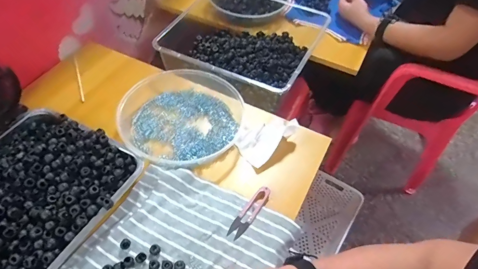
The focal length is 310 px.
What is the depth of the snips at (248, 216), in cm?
49.3
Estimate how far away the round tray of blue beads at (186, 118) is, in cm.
58.6
